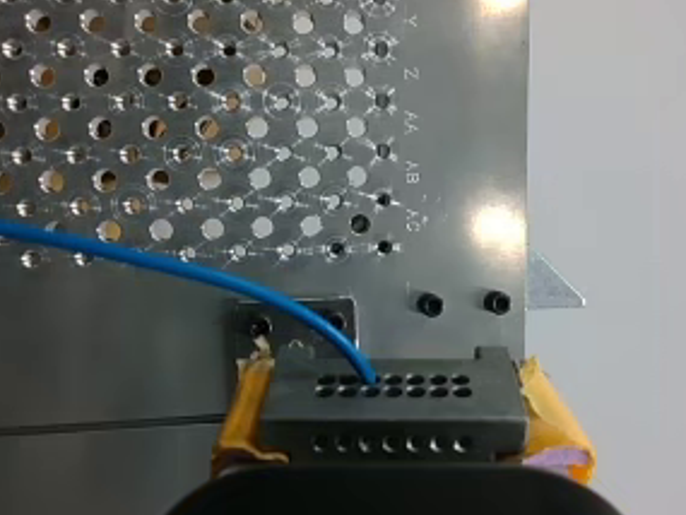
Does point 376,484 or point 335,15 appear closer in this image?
point 376,484

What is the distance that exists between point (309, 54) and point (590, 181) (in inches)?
5.50

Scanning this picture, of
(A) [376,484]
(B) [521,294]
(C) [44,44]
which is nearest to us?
(A) [376,484]

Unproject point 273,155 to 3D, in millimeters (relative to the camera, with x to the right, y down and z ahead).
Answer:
(-28, -41, 296)

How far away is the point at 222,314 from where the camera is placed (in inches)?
11.86

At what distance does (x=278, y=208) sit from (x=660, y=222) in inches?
7.09

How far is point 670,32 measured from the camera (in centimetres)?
32.3

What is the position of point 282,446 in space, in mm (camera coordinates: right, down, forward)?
(-9, 29, 110)

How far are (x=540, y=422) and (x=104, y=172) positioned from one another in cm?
22.6

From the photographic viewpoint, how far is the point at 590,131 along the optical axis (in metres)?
0.33

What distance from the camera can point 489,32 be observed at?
0.30 m

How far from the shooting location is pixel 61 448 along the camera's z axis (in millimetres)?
301

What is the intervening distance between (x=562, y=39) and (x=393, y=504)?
11.13 inches

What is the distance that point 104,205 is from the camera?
29.3 centimetres

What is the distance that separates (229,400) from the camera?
30.4 centimetres

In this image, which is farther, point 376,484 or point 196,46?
point 196,46

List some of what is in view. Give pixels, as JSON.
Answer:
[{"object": "thin blue cable", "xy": [107, 251]}]

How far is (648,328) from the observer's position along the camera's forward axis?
0.34 m
